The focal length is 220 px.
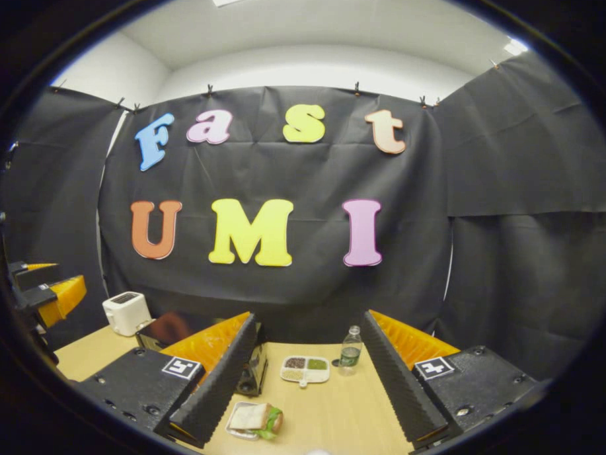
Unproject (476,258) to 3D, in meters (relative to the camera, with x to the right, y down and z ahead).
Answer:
(0.694, 0.137, 0.623)

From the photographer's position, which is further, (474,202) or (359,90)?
(359,90)

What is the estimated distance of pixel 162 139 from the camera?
0.820 meters

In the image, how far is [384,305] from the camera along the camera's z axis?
0.823 metres

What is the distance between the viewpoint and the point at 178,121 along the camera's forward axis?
84.1 cm

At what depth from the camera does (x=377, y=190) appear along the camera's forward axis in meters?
0.839

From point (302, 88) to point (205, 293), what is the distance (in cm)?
121.4

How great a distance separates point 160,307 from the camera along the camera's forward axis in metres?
0.769

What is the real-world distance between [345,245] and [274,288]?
351 mm

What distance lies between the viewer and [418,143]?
83.6cm

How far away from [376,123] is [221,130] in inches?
29.29

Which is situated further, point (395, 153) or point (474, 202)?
point (395, 153)

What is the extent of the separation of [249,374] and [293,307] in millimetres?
413

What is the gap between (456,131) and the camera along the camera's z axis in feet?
2.297

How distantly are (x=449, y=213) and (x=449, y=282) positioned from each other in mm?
361

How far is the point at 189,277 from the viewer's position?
0.798m

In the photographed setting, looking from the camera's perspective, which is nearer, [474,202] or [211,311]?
[474,202]

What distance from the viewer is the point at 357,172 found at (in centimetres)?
85.0

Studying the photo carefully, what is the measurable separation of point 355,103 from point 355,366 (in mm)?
1303

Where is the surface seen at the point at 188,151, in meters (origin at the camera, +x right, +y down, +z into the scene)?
(-0.546, -0.412, 0.837)

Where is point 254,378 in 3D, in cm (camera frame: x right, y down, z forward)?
(-13.8, 47.3, 42.8)
